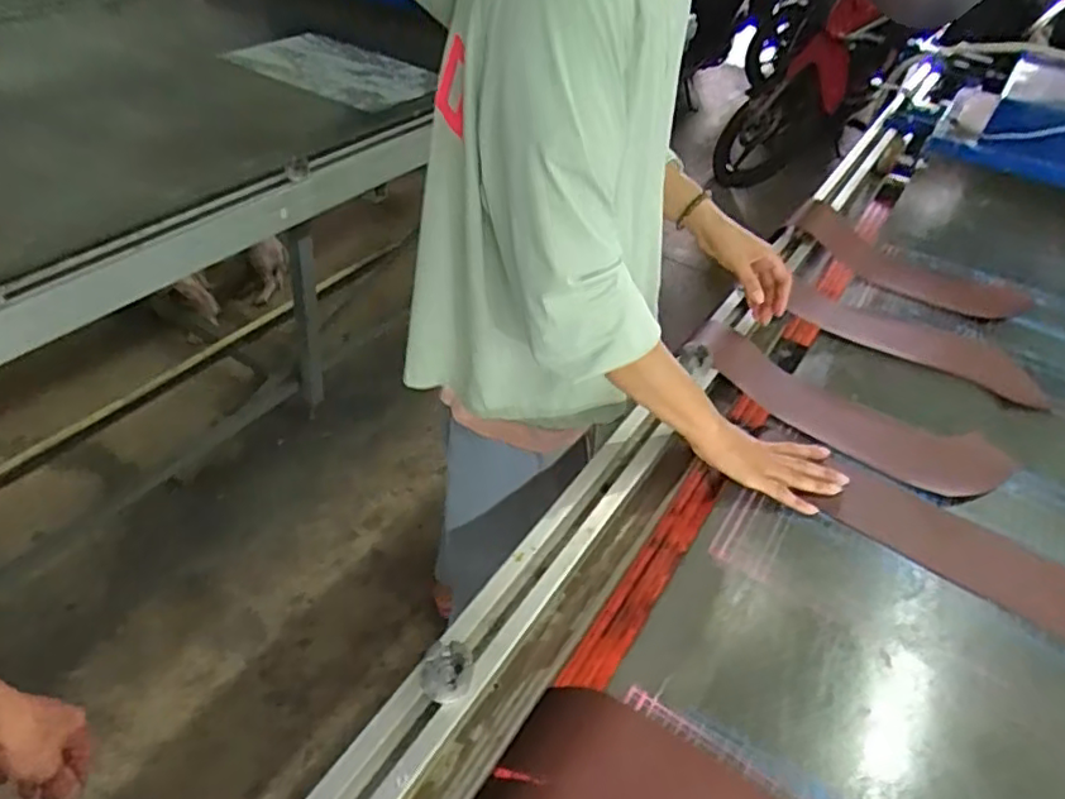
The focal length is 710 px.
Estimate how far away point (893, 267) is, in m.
1.011
